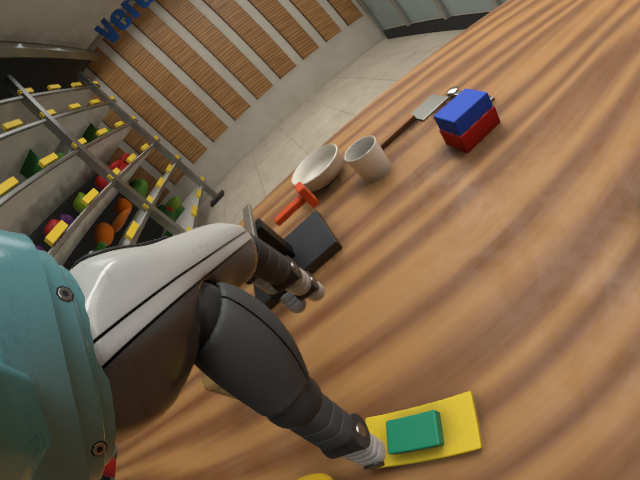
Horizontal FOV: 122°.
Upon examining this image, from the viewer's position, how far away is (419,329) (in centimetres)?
27.4

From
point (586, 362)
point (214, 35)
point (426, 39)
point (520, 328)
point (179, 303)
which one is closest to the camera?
point (179, 303)

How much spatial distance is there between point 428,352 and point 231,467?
0.947ft

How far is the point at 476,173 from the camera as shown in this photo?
1.119 ft

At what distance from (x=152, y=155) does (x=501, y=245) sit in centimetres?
500.9

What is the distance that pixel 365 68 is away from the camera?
365.1cm

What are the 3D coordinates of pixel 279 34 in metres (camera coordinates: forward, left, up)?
(3.802, 0.615, 3.121)

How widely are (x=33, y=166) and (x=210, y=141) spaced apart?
2916 millimetres

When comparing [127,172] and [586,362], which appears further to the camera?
[127,172]

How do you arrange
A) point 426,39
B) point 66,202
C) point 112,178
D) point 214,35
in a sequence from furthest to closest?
point 214,35, point 426,39, point 66,202, point 112,178

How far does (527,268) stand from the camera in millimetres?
232

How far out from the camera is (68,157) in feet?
5.600

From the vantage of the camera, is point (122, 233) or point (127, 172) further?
point (122, 233)

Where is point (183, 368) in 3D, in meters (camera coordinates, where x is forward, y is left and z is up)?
(0.064, 0.034, -0.032)

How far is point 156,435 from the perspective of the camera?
43.7cm

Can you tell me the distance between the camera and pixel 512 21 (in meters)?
0.509

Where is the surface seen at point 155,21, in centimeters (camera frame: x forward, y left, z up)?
(313.2, 242.1, 321.6)

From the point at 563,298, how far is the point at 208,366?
10.40 inches

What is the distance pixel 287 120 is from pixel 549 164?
4556 mm

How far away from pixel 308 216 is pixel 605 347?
1.481 ft

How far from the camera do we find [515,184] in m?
0.290

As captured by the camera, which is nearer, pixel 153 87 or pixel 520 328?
pixel 520 328

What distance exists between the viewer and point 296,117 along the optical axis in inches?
163.70
